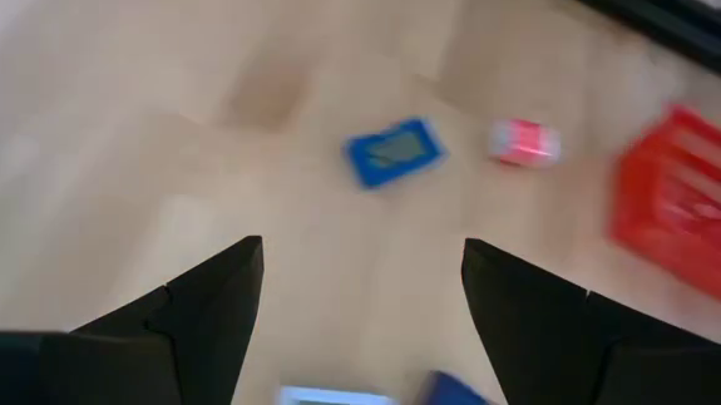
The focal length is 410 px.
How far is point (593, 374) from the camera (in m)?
0.061
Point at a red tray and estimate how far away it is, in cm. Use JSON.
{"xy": [670, 198], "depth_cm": 29.3}
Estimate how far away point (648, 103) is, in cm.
40.2
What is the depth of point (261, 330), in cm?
23.4
